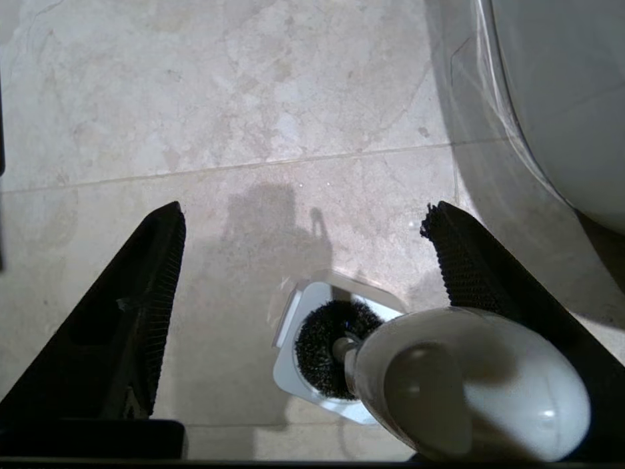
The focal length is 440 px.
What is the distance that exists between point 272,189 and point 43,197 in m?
0.30

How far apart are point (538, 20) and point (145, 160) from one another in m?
0.44

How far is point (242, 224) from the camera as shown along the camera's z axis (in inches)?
20.08

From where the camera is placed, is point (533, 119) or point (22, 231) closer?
point (533, 119)

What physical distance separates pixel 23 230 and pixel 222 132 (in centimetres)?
29.6

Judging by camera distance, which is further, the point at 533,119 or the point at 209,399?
the point at 209,399

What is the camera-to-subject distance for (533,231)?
0.49m

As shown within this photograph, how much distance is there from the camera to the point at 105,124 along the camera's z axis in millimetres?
521

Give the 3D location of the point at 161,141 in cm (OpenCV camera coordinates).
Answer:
(-18.7, -11.4, 51.6)

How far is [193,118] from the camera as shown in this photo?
51.3cm

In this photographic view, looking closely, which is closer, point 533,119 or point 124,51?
point 533,119

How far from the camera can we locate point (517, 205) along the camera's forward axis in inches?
19.20

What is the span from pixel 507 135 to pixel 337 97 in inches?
7.46

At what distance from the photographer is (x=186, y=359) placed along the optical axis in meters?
0.52

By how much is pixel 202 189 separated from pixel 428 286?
285 mm

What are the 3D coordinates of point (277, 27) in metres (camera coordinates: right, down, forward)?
(-0.042, -0.244, 0.507)

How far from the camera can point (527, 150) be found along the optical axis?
19.18 inches

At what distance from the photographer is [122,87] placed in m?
0.52

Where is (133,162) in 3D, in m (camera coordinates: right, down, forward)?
(-0.224, -0.090, 0.519)

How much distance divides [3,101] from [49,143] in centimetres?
8.9

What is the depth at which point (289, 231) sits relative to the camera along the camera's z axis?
50.6cm
